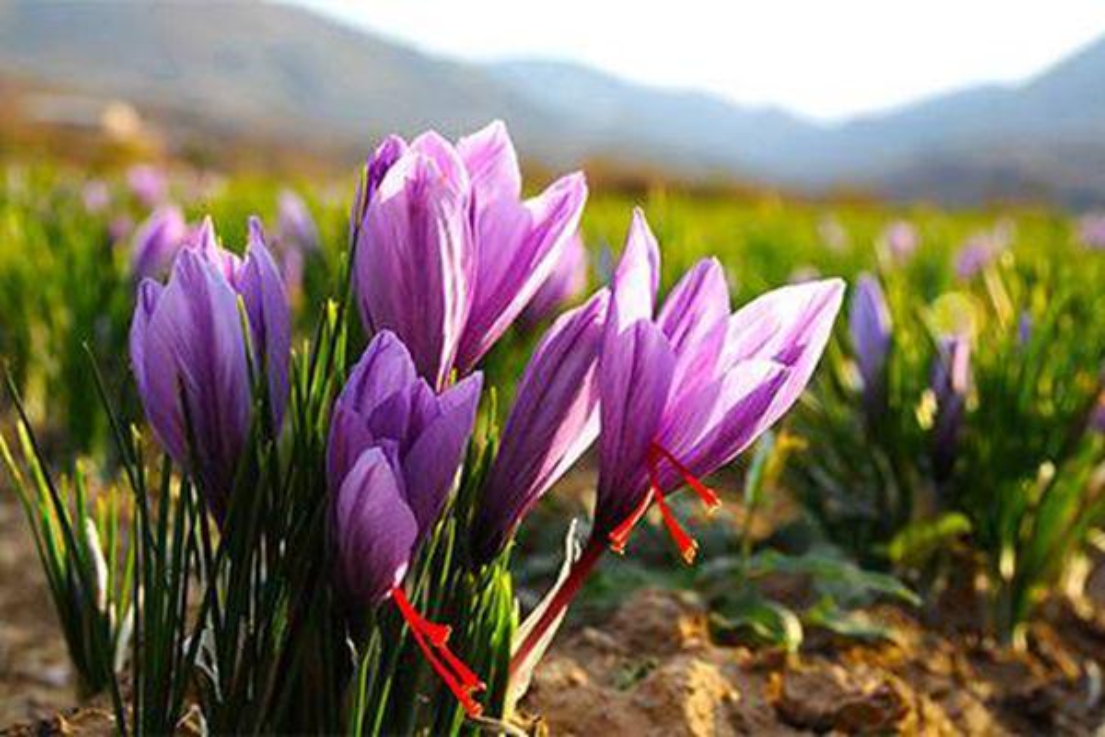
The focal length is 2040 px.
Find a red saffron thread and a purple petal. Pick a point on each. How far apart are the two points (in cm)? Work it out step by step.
Red saffron thread: at (441, 655), depth ≈ 33.2 cm
Purple petal: at (546, 422), depth ≈ 32.7 cm
Offset across the image ≈ 4.2 cm
Depth offset = 33.2 - 32.7 = 0.5 cm
Straight-line distance = √(offset across the image² + depth offset²) = √(4.2² + 0.5²) = 4.2 cm
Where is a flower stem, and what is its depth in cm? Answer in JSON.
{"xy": [560, 599], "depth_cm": 33.2}
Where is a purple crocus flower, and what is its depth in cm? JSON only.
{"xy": [684, 391], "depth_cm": 32.4}
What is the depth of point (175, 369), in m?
0.32
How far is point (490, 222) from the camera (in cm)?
33.2
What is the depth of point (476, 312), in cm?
33.6
